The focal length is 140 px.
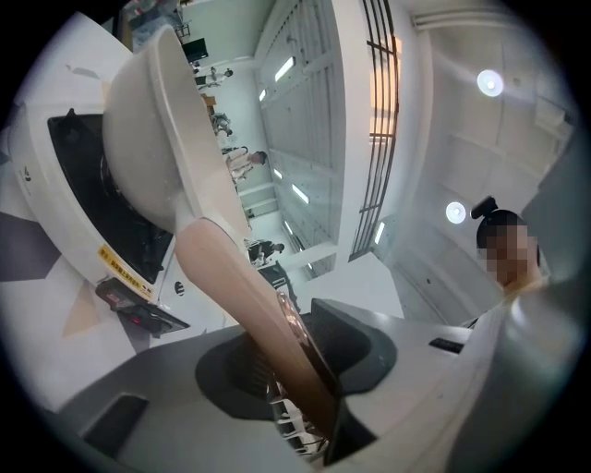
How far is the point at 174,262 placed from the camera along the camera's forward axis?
0.183 meters

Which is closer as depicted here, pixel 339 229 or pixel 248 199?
pixel 339 229

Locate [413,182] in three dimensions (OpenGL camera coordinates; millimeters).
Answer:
(3083, 1391, -2887)

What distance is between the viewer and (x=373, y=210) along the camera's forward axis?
307.2 centimetres

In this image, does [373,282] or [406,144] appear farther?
[373,282]

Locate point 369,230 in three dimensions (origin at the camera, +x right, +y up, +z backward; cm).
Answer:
(202.6, 13.7, -353.7)

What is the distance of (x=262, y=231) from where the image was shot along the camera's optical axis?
5.135 meters

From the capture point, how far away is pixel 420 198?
2.848 metres

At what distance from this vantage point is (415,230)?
3.290m

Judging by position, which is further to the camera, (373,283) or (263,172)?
(263,172)

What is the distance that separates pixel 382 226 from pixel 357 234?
127.1cm

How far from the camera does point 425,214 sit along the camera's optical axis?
2.869 metres

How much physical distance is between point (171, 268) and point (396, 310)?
3836 millimetres

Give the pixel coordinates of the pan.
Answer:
(149, 139)

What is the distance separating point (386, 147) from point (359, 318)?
125.96 inches

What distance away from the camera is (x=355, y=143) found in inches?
68.28

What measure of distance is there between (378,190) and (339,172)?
1.278m

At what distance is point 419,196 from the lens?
9.382 ft

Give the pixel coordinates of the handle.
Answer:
[243,288]
